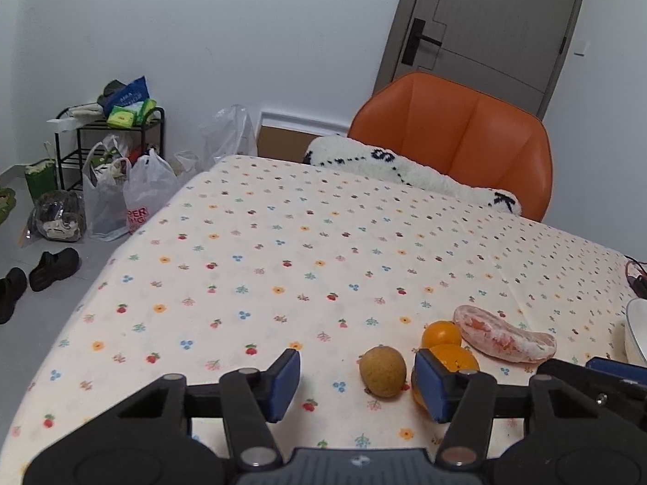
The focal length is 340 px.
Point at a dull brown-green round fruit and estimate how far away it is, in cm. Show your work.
Pixel: (381, 365)
Edge pixels: (375, 347), (392, 397)
Apparent span = √((392 − 375)² + (397 − 347)²) = 53 px
Physical span ≈ 2.9 cm
Distance from the camera = focal length × physical span / apparent span = 340 × 2.9 / 53 = 18.6 cm
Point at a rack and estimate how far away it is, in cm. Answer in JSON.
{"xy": [77, 155], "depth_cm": 138.0}
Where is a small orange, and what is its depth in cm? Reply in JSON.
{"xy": [443, 332], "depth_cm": 20.6}
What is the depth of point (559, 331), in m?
0.272
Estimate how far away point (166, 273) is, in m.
0.211
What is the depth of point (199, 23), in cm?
114.5
